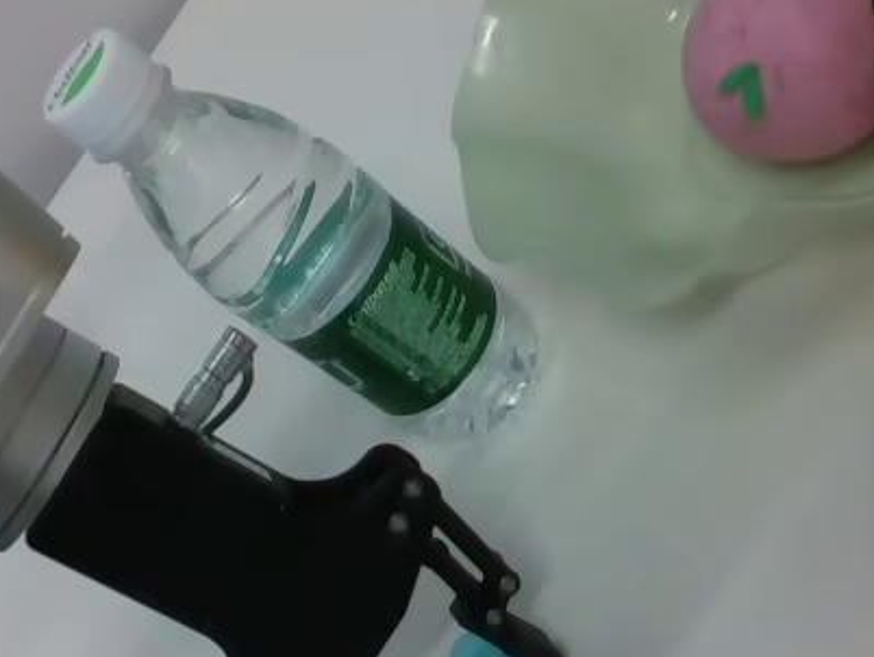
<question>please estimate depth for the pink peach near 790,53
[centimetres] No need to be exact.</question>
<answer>37 centimetres</answer>
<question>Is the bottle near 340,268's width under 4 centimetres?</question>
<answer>nope</answer>
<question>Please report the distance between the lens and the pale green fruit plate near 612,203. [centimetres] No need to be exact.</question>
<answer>44 centimetres</answer>
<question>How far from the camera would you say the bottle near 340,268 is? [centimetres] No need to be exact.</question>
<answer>39 centimetres</answer>
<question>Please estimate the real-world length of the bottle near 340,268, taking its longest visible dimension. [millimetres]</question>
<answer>178 millimetres</answer>
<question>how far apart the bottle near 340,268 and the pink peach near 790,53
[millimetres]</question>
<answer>143 millimetres</answer>
